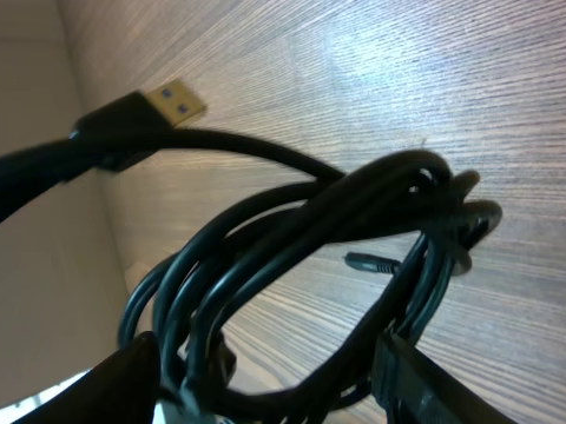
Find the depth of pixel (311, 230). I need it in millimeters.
It's about 94 millimeters away.
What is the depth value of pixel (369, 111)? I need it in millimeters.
The camera is 258 millimeters from pixel (369, 111).
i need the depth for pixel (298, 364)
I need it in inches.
Roughly 15.7 inches from the viewpoint.
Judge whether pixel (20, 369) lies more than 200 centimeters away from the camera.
no
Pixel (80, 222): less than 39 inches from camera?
yes
